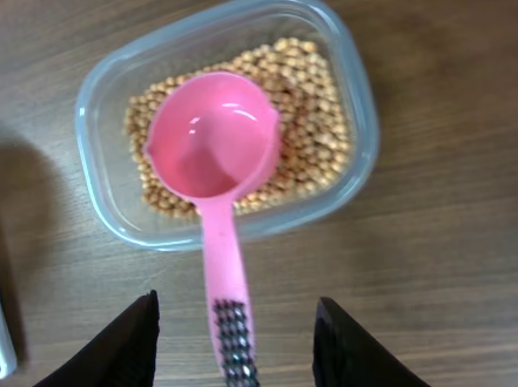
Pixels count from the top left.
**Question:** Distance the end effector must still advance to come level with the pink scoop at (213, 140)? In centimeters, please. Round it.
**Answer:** Estimated 14 centimeters.

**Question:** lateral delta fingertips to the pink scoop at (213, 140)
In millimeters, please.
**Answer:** Something like 15 millimeters to the left.

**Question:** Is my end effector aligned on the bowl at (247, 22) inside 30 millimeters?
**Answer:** no

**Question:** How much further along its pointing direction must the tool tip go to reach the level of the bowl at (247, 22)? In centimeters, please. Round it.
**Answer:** 14 centimeters along the approach axis.

